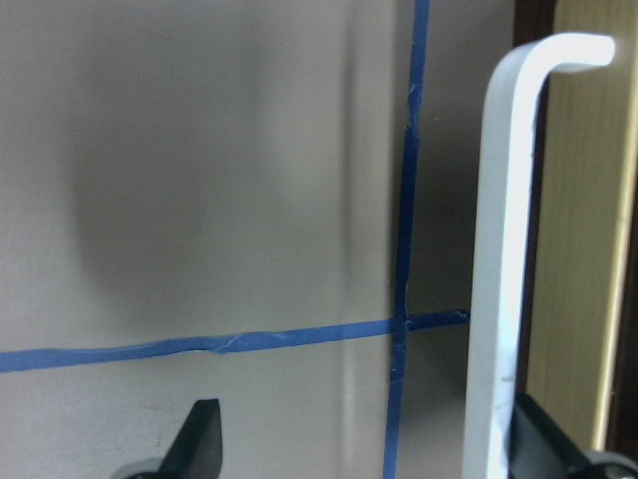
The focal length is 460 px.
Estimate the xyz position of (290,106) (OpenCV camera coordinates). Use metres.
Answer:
(-0.018, -0.073, 0.254)

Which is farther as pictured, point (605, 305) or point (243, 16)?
point (243, 16)

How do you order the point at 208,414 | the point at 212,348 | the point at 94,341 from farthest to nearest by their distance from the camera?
the point at 212,348 → the point at 94,341 → the point at 208,414

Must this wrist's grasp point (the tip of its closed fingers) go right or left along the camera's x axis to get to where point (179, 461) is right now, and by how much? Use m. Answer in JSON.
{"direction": "left", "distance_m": 0.047}

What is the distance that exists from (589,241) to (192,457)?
141mm

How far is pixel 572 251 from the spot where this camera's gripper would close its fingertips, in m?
0.09

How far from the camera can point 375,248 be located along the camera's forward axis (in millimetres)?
288

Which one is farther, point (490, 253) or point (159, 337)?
point (159, 337)

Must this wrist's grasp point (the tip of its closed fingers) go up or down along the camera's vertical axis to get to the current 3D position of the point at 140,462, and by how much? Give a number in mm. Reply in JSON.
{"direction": "down", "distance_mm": 65}

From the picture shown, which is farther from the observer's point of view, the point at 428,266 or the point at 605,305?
the point at 428,266

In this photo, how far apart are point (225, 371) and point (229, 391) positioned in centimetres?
1.3

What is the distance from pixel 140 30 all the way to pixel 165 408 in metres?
0.20

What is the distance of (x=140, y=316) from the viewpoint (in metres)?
0.24

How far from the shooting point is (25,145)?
0.692ft

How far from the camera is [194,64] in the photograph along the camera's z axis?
0.764 feet

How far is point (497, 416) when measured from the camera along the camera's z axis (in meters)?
0.14

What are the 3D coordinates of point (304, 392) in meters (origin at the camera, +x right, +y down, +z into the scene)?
(-0.012, 0.095, 0.285)

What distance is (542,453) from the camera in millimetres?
117

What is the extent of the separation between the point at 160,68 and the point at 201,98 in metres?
0.02

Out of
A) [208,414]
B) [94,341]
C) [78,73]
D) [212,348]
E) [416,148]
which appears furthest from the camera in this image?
[416,148]

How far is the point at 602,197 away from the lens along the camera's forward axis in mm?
153

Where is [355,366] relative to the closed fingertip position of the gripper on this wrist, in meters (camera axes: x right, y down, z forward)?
(0.009, 0.024, 0.136)

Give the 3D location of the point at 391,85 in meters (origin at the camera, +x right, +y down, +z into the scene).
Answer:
(0.041, -0.091, 0.275)

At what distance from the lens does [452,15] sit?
0.929 ft

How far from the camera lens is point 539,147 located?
0.18m

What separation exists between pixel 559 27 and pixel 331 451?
26.5 cm

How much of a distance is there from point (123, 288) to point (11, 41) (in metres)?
0.12
